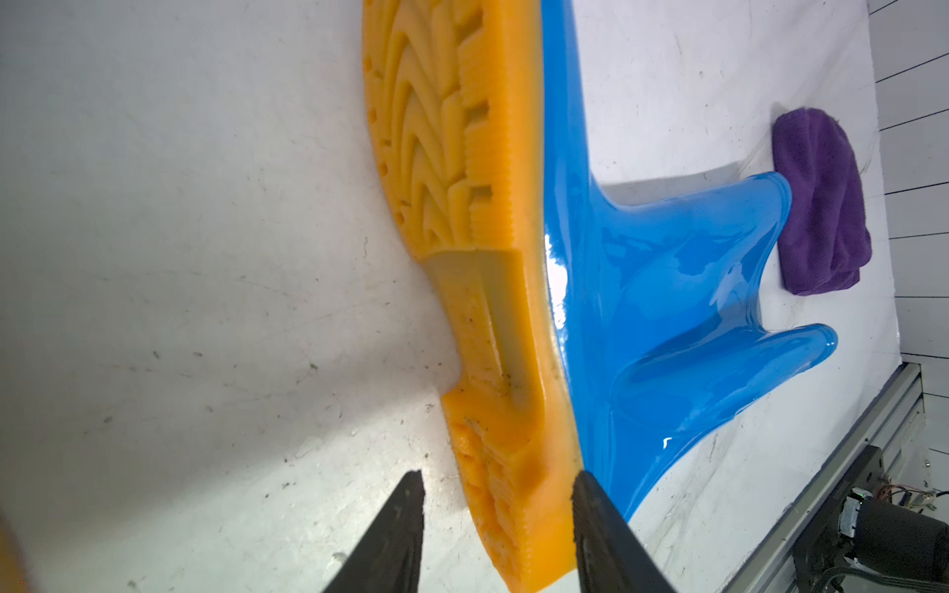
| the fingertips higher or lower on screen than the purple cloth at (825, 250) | lower |
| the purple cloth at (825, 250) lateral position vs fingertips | 0.302 m to the right |
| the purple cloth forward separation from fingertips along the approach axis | 0.215 m |
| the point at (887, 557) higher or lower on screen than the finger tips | lower |
